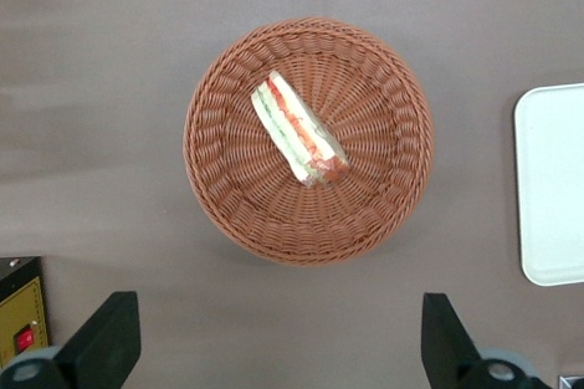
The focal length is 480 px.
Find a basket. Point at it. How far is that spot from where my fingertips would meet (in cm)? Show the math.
Where the fingertips would meet: pixel (284, 300), depth ≈ 16.3 cm
Basket: pixel (223, 167), depth ≈ 60.7 cm
Forward = object depth − fingertip depth = 60.7 − 16.3 = 44.4 cm
Right of the fingertips ≈ -11.0 cm
Down from the fingertips ≈ -2.5 cm
Distance = √(forward² + right² + down²) = √(44.4² + (-11.0)² + (-2.5)²) = 45.8 cm
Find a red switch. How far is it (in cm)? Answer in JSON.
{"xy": [25, 339], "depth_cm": 58.4}
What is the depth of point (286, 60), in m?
0.59
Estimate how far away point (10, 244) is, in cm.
63.2
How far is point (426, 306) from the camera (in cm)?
14.0
